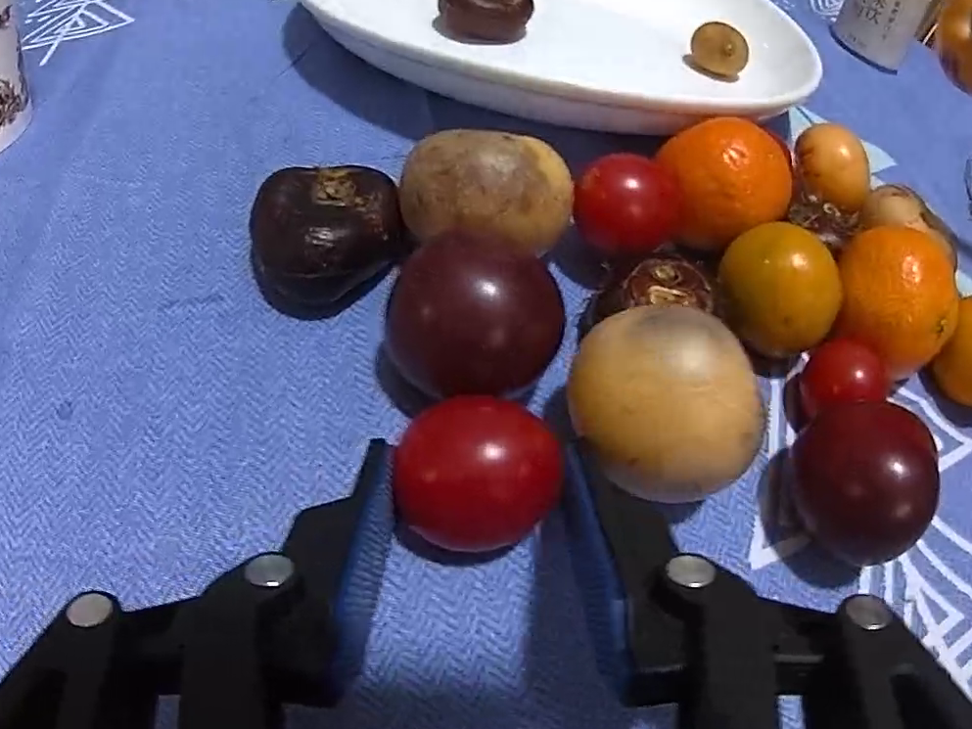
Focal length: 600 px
Question: Calling sorted(objects, key=lambda o: o.y) on pixel coordinates with y pointing down, which is last, the red tomato at (478,471) or the dark brown fruit at (478,316)?
[A] the dark brown fruit
[B] the red tomato
Answer: B

Question: Suppose the gripper picks items starting from the bottom of the frame and working up. Which of the red tomato at (478,471) or the dark brown fruit at (478,316) does it pick second?
[A] the dark brown fruit
[B] the red tomato
Answer: A

